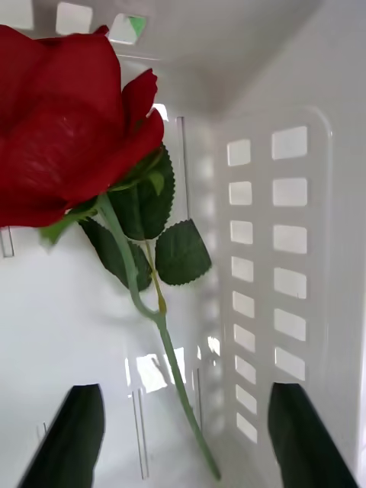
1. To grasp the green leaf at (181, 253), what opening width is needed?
3.5 centimetres
